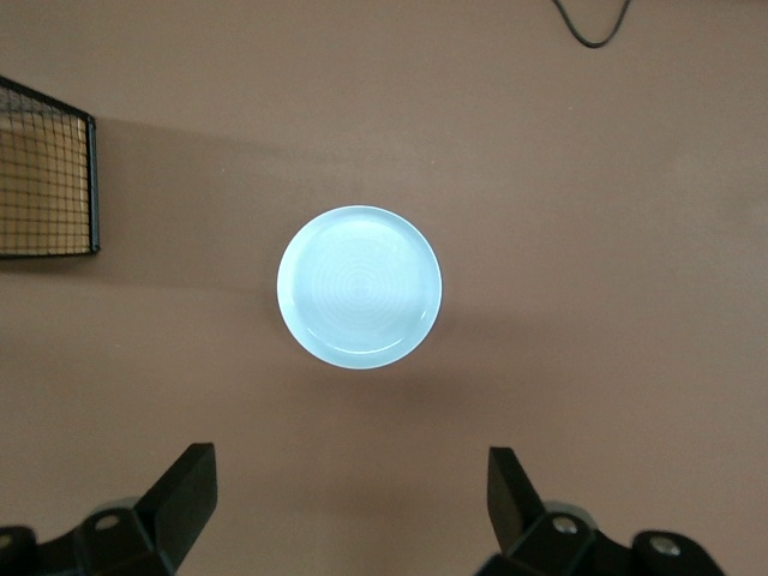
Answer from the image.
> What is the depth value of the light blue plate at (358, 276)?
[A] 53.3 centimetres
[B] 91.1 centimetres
A
